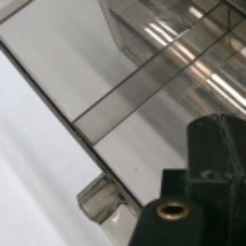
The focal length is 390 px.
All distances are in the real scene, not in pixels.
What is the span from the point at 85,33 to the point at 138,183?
4.24 inches

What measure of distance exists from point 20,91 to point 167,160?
4.06 inches

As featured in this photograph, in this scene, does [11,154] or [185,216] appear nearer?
[185,216]

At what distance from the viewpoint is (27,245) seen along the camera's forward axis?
7.96 inches

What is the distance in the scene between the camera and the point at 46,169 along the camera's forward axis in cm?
21.8

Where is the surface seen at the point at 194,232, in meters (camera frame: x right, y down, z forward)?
(0.012, 0.018, 0.062)

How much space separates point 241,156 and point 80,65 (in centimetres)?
17.3

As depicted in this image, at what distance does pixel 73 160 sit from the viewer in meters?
0.216

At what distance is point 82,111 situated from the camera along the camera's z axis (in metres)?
0.228

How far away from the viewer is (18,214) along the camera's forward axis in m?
0.211

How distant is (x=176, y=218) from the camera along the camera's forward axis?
0.219 feet

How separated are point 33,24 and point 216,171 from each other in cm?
21.8

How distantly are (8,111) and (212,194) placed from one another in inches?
7.42

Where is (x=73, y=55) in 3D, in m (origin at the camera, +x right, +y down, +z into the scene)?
(-0.030, -0.042, 0.248)

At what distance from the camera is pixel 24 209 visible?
21.2cm

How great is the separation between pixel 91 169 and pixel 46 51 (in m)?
0.087

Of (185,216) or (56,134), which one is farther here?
(56,134)

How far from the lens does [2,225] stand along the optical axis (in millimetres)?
211

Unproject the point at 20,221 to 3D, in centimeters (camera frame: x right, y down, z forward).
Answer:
(-5.1, 5.0, 20.9)

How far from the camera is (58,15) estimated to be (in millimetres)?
266
